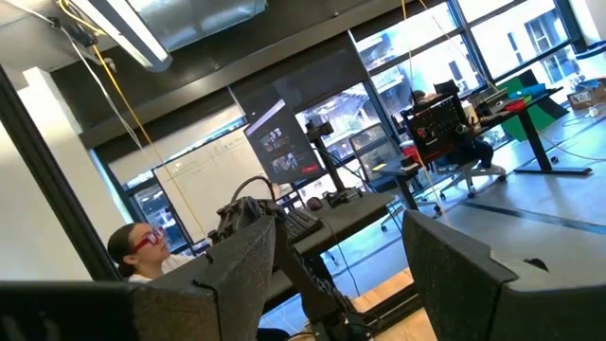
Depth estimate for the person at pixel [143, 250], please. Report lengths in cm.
Roughly 127 cm from the viewpoint.
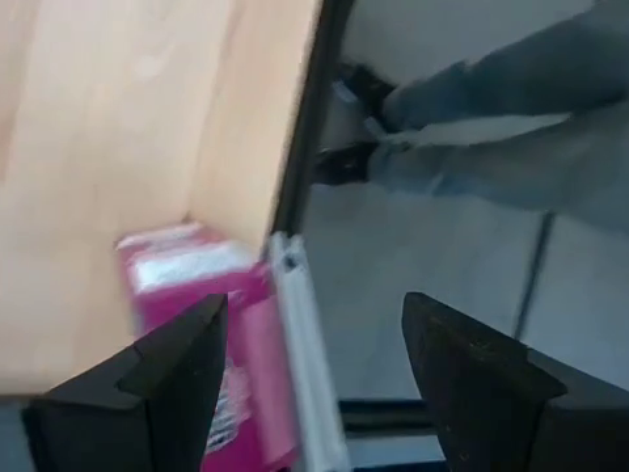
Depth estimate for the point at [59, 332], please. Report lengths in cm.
Roughly 22 cm from the viewpoint.
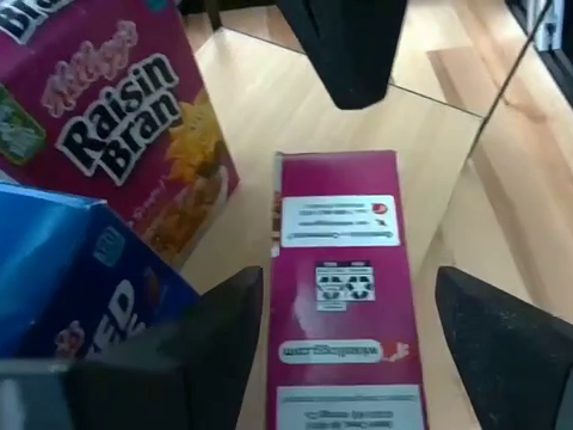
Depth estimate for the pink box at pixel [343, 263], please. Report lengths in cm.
Roughly 12 cm from the viewpoint.
